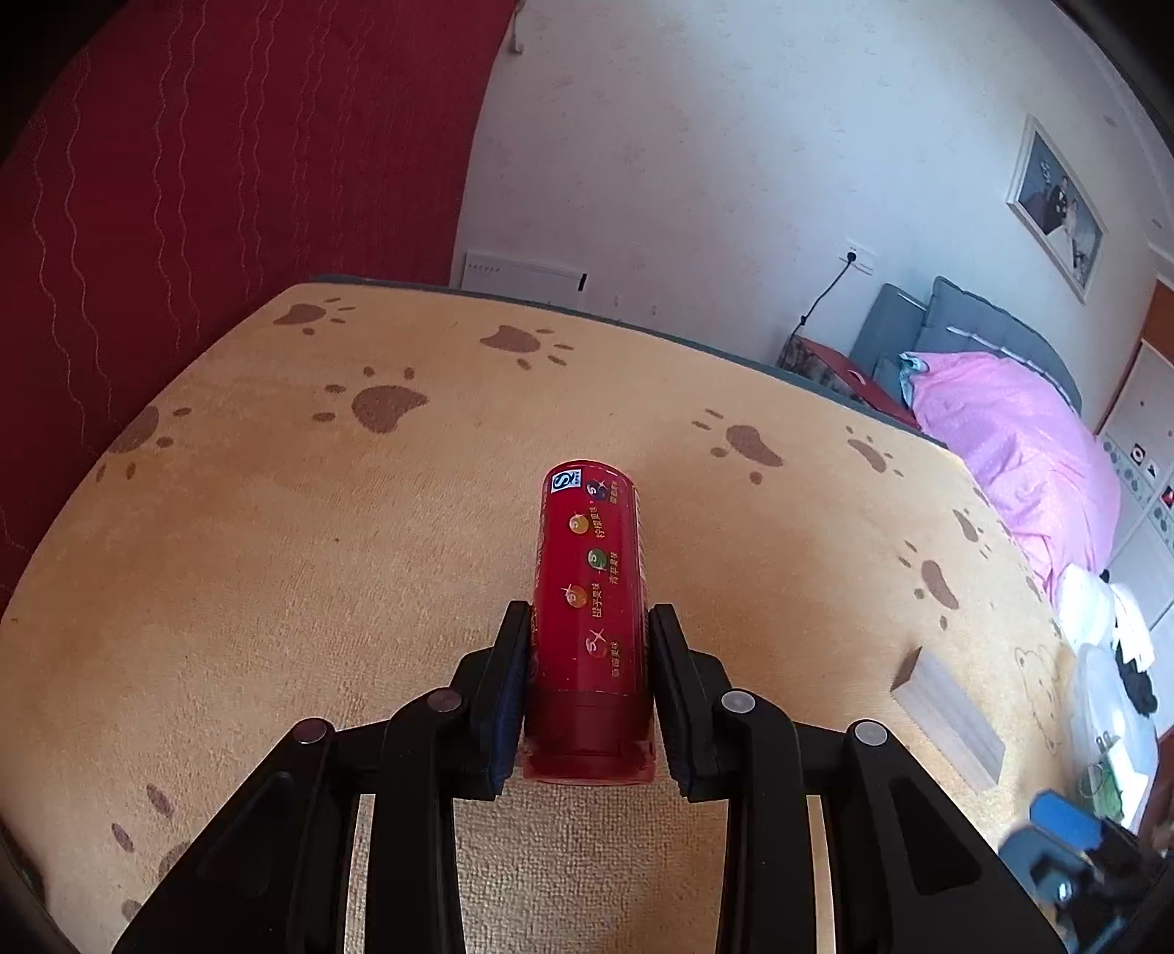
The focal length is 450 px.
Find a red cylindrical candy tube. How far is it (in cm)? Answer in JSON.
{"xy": [592, 579], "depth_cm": 11.0}
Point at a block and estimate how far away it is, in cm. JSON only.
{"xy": [946, 715], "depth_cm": 14.4}
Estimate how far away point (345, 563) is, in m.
0.149
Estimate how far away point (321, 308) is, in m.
0.283
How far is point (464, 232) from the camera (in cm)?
126.7
